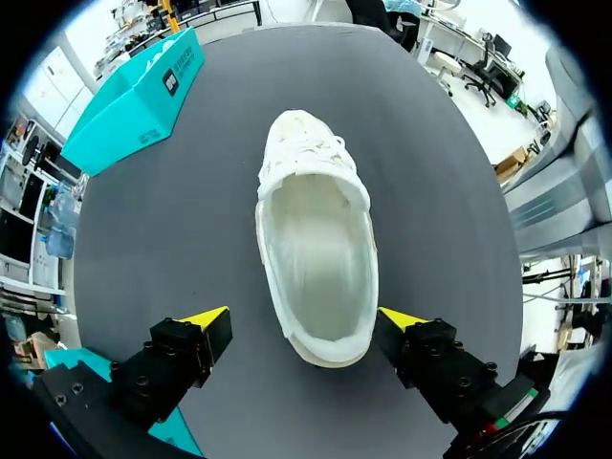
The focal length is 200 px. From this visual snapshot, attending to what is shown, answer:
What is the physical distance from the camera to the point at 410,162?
271mm

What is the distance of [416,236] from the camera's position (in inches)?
9.51

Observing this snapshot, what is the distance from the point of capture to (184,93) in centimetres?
31.3

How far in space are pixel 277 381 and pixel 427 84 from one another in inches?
26.96

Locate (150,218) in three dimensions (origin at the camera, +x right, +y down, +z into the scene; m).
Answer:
(-0.243, -0.025, 0.251)

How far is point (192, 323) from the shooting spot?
0.232 ft

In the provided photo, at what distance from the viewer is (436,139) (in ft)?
0.941

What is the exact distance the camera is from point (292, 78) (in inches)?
12.80

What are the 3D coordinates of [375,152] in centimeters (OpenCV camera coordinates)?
(10.7, -12.4, 27.4)

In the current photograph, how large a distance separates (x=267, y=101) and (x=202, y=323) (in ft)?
1.191

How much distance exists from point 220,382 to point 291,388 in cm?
9.3

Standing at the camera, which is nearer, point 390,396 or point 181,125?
point 390,396

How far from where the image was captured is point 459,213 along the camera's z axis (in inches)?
9.84

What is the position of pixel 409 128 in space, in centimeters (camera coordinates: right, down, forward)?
(18.8, -19.0, 29.0)

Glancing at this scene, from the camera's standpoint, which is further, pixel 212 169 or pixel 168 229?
pixel 212 169

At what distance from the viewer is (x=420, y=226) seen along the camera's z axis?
24.5 cm

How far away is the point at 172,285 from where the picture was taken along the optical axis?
22.6cm

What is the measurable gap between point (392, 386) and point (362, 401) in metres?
0.043

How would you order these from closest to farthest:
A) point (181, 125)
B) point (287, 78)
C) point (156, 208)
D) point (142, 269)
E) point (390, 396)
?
1. point (390, 396)
2. point (142, 269)
3. point (156, 208)
4. point (181, 125)
5. point (287, 78)

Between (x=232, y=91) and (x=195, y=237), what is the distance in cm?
30.8

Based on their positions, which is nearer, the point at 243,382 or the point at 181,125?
the point at 243,382

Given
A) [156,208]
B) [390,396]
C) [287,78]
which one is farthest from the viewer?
[287,78]

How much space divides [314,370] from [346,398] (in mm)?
63
